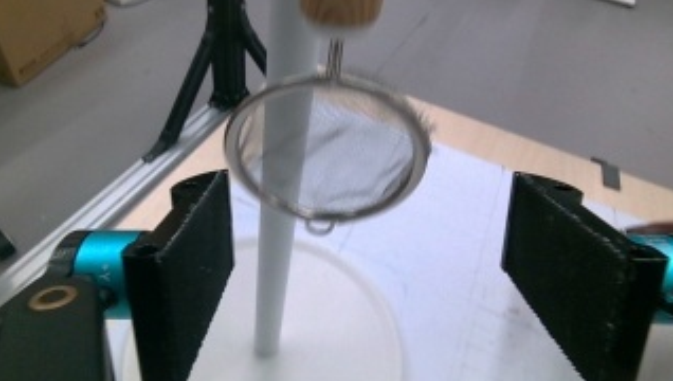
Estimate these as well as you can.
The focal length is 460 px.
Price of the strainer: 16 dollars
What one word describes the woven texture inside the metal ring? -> Mesh
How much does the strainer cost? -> 16 dollars
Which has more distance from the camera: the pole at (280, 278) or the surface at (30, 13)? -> the surface at (30, 13)
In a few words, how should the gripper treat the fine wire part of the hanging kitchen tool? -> Gently, without pressing or puncturing it
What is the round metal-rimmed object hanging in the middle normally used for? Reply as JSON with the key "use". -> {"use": "straining or sifting food"}
